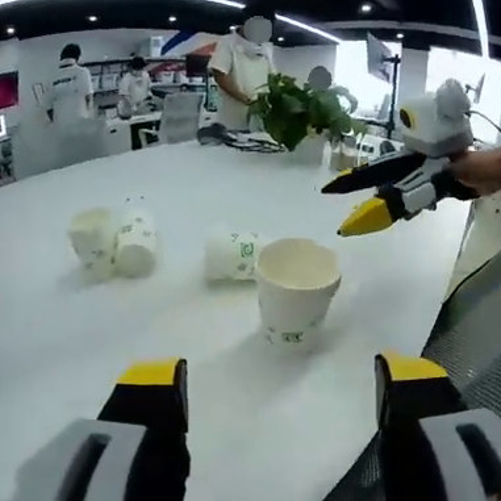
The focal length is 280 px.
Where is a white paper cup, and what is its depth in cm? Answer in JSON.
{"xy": [297, 275], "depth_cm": 25.1}
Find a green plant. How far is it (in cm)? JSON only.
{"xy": [292, 111], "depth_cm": 78.5}
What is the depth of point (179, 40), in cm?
454.9
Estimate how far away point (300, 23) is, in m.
4.435
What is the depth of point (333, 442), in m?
0.174
